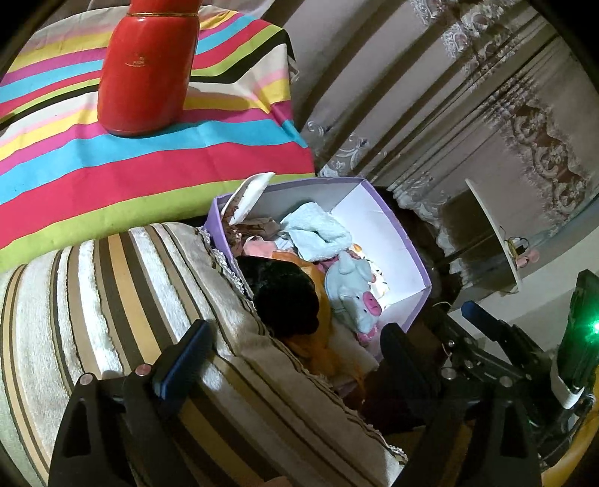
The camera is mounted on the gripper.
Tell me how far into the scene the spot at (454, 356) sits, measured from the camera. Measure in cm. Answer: 10.6 centimeters
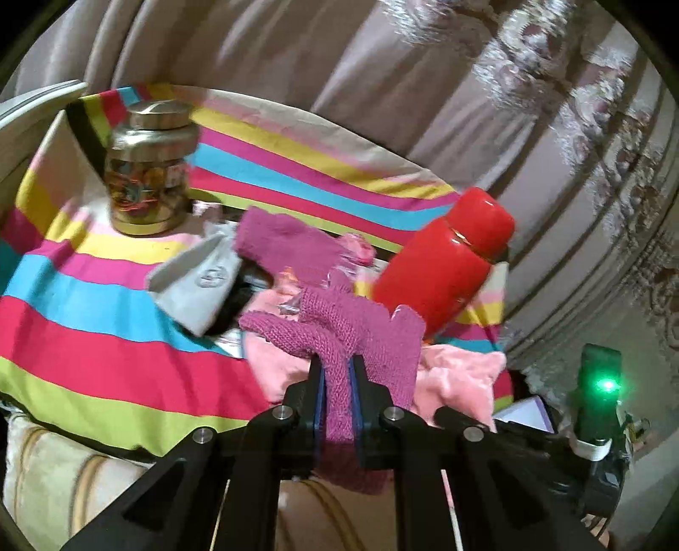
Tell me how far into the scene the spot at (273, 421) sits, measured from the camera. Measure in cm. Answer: 7.2 centimeters
